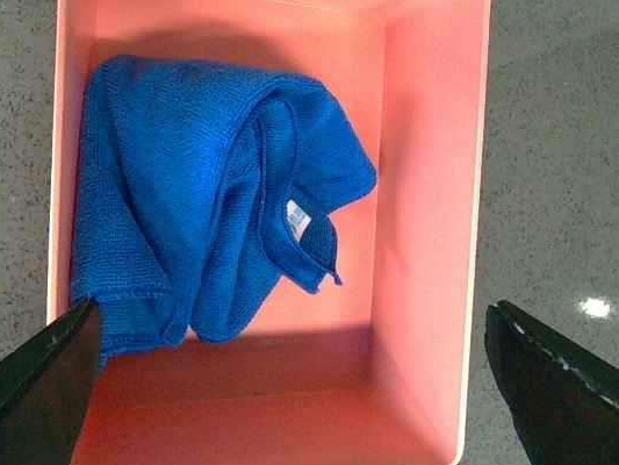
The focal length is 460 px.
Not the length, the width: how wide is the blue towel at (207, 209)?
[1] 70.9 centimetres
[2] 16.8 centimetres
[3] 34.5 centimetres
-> 2
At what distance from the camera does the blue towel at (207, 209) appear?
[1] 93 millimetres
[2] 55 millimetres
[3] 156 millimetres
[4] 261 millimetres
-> 4
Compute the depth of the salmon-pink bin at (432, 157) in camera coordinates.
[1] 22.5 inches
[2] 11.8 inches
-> 2
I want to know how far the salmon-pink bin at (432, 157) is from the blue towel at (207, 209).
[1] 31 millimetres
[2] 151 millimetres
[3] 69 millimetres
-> 2
